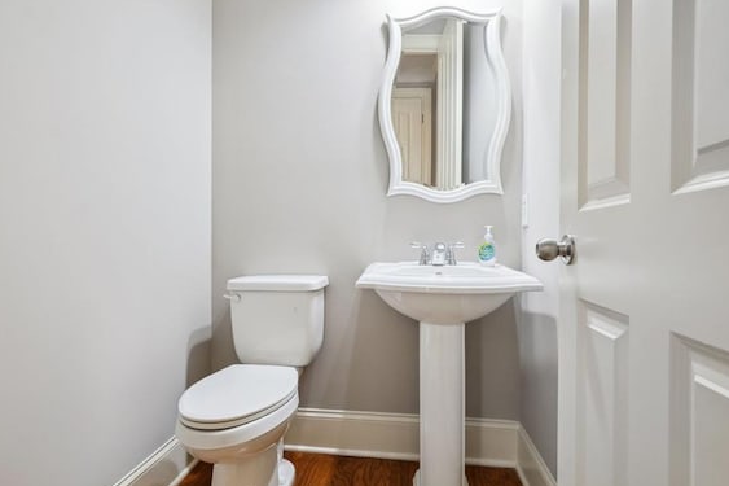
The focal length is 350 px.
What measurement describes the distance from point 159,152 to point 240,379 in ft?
2.96

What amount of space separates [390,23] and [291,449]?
200 centimetres

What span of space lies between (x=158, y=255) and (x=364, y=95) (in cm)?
111

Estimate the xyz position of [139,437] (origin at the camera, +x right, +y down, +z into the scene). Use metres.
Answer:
(-0.79, 0.68, 1.23)

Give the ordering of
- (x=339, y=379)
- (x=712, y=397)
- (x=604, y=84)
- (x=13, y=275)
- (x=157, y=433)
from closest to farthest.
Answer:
(x=712, y=397) → (x=604, y=84) → (x=13, y=275) → (x=157, y=433) → (x=339, y=379)

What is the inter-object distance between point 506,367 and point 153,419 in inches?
56.8

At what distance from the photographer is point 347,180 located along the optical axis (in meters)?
1.61

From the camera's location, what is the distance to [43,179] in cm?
90

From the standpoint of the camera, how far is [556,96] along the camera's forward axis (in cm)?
116

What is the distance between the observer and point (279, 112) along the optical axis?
64.3 inches

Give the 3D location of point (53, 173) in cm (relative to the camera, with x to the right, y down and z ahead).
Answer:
(-84, -19, 92)

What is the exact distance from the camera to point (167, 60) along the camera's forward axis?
134cm

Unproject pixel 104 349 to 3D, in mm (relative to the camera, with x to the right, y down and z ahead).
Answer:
(-810, 329, 1084)

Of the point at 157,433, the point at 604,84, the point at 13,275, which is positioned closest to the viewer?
the point at 604,84

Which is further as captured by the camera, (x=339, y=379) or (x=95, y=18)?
(x=339, y=379)

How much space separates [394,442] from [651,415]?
1340mm

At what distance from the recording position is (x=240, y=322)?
1.48 m

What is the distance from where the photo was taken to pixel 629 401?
52cm

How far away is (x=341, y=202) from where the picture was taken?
1.61m

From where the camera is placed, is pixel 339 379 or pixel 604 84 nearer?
pixel 604 84

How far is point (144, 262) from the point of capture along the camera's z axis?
125 cm

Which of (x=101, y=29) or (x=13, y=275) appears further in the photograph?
(x=101, y=29)

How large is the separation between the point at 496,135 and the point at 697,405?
132 centimetres
